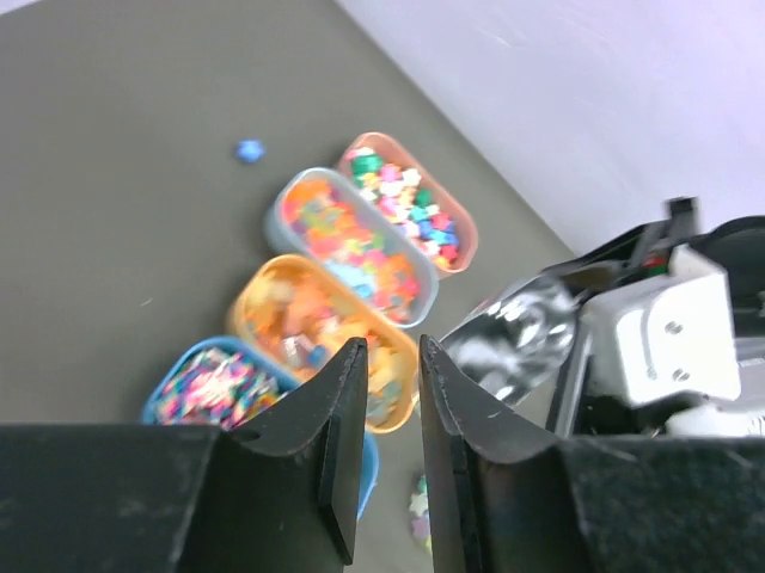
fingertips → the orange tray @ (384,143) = 44.3 centimetres
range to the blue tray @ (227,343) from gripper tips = 25.4 centimetres
